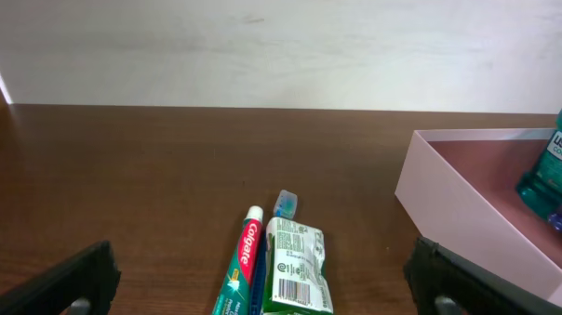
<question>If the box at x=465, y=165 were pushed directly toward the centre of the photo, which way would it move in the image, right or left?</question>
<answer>Left</answer>
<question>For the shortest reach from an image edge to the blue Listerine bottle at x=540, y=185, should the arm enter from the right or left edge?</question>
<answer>Right</answer>
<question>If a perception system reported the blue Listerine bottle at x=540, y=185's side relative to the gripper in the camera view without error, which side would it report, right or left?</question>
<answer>Right</answer>
